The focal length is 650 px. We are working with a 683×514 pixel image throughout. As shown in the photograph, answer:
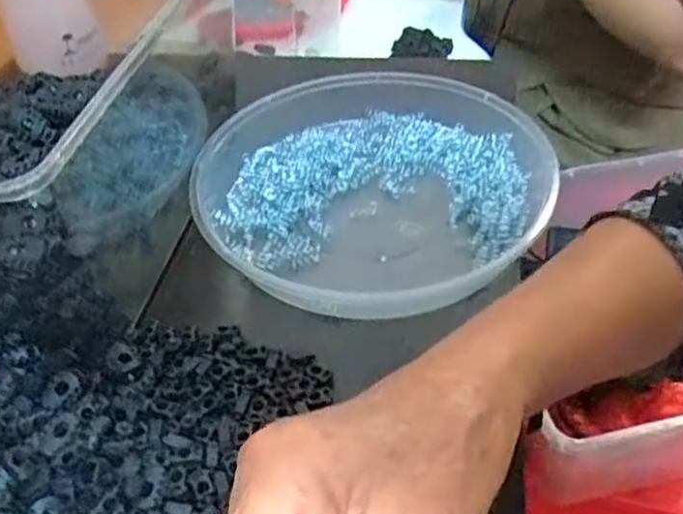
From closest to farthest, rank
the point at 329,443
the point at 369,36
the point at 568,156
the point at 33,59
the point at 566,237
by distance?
the point at 329,443 < the point at 33,59 < the point at 566,237 < the point at 568,156 < the point at 369,36

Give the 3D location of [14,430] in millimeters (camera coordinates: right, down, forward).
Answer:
(-154, 82, 308)

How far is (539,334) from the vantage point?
0.726ft

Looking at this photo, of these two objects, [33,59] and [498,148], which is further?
[33,59]

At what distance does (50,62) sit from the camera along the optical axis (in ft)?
1.829

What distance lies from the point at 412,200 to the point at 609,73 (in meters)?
0.473

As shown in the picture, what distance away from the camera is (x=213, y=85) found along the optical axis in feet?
1.618

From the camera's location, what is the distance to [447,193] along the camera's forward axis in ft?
1.494

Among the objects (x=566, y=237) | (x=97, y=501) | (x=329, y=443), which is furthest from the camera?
(x=566, y=237)

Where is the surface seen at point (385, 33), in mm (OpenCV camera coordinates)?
(69, -350, 1024)

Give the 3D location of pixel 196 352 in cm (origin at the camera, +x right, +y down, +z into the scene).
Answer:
(-8.1, 5.4, 36.8)

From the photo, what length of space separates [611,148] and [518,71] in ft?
0.523

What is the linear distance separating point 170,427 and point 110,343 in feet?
0.210

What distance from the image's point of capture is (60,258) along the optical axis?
32.3cm

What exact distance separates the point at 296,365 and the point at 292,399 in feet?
0.068

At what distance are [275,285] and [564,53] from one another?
0.611 metres

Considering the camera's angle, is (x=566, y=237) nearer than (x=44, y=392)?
No

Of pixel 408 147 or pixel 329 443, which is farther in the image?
pixel 408 147

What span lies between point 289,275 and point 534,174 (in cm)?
17.6

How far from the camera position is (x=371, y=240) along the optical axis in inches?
17.04

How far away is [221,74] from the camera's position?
0.504 metres

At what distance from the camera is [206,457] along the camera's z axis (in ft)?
1.037

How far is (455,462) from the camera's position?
0.180 metres
